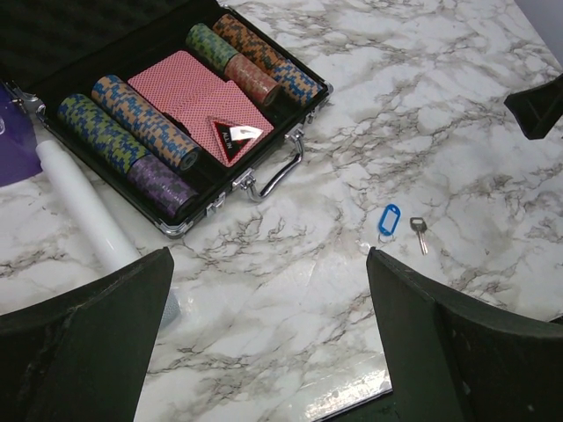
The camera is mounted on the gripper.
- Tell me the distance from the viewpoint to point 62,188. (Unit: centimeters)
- 34.5 cm.
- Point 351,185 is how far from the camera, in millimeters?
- 463 mm or so.
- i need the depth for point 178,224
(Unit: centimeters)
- It's roughly 34.9 cm from the lens.
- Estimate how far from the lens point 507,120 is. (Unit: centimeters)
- Close to 59.5 cm.
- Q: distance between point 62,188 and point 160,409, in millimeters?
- 236 mm
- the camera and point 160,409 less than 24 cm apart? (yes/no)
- no
